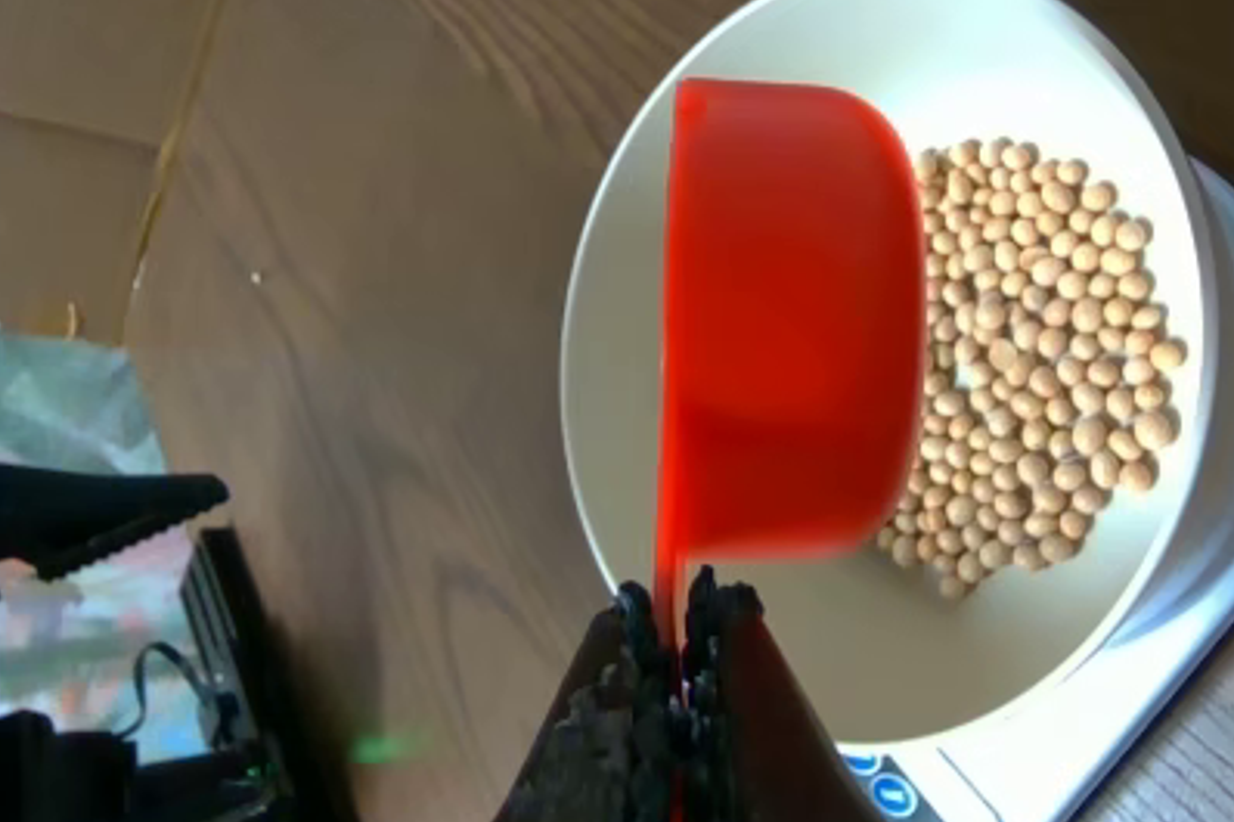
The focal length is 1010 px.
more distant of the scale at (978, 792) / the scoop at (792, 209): The scale.
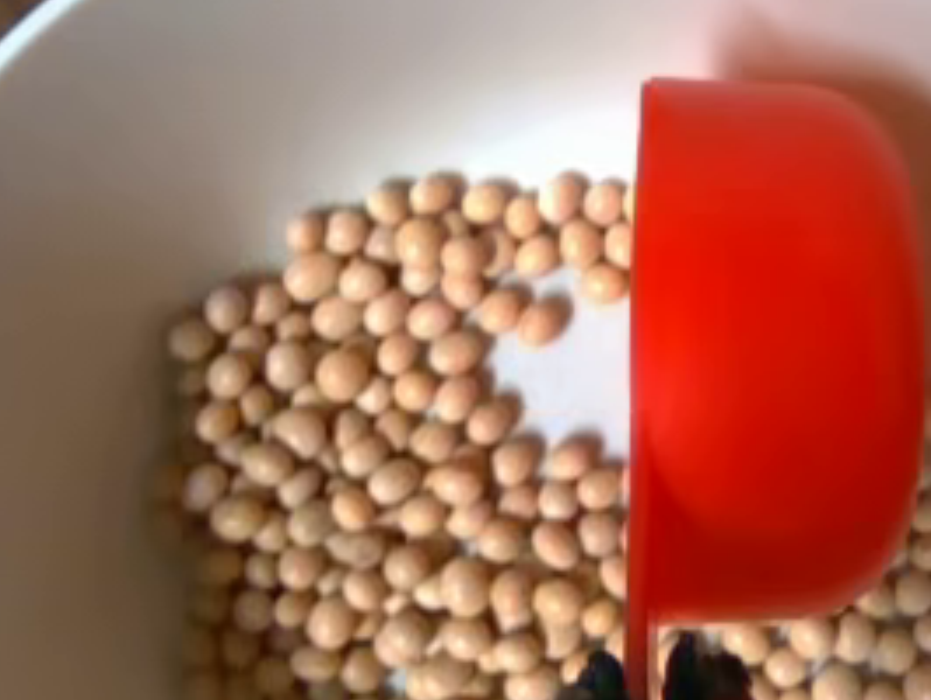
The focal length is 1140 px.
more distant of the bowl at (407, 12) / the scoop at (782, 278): The bowl.
